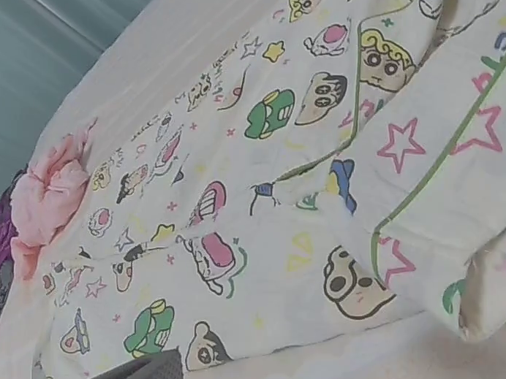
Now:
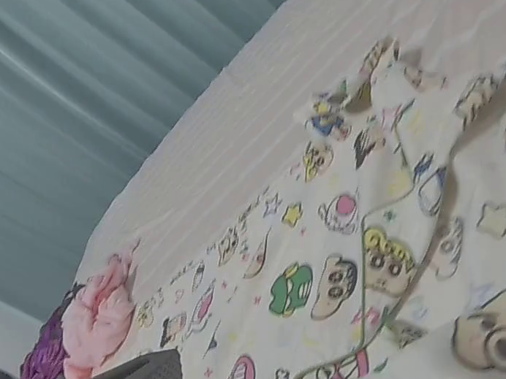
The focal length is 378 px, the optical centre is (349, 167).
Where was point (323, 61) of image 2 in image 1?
out of view
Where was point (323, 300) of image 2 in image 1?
[309, 109]
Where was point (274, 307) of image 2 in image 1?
[250, 133]
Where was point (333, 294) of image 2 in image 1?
[320, 103]
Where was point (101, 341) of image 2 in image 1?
[52, 211]
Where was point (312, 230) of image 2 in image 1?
[296, 60]
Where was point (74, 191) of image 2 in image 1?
[29, 87]
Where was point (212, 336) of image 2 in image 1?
[178, 172]
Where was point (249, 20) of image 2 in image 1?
out of view
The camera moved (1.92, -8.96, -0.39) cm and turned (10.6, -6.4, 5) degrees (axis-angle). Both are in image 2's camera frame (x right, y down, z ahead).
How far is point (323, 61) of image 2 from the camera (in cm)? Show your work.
Same point in image 1: out of view, so can't triangulate
Depth ≈ 59.2 cm
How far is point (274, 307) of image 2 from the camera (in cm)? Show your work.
Same point in image 1: (250, 133)
Lens distortion: too large to triangulate
Depth ≈ 31.5 cm
